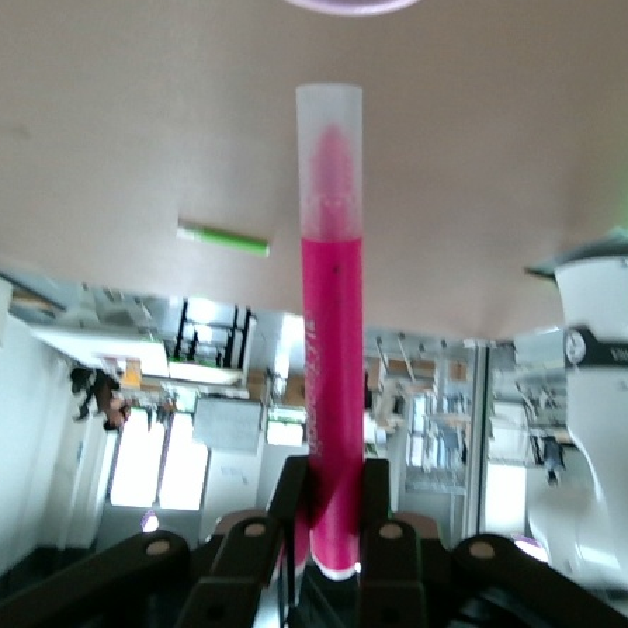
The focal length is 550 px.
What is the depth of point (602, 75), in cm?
37.7
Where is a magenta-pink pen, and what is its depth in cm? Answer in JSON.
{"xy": [330, 108], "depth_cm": 12.7}
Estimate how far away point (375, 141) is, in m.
0.490
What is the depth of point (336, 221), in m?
0.132
